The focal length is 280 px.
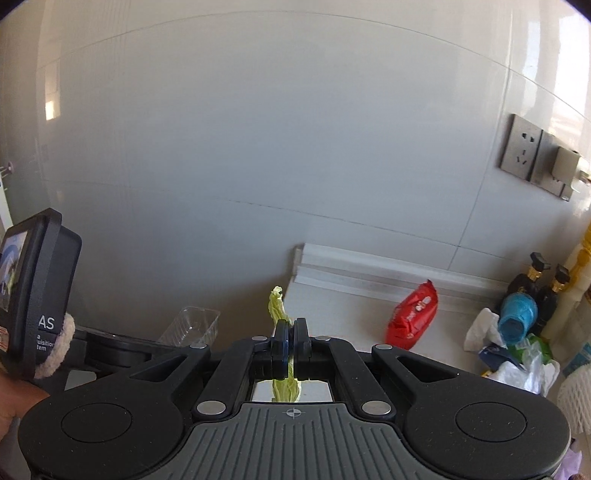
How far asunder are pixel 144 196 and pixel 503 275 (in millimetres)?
686

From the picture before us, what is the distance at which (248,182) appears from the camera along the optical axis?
1.402 ft

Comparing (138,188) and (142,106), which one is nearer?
(142,106)

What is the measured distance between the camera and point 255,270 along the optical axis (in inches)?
19.90

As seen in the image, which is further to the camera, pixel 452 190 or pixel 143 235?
pixel 143 235

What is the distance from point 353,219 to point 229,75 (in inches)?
11.26

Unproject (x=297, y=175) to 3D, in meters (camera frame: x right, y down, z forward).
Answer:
(0.002, -0.095, 0.409)

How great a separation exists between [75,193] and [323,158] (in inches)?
21.74

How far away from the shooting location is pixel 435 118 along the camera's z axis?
1.073 feet

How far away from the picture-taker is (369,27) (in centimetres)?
28.2

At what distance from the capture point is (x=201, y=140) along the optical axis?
1.319 ft

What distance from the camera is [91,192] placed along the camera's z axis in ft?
1.594

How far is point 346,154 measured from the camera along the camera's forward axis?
0.380m

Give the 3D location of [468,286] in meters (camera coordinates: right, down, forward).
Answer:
(0.308, 0.078, 0.427)

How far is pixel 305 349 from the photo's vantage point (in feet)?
0.304

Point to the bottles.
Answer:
(540, 291)

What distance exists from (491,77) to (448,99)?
8.3 centimetres

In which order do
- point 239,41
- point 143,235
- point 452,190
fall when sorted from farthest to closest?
1. point 143,235
2. point 452,190
3. point 239,41

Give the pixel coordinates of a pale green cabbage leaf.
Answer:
[277, 306]
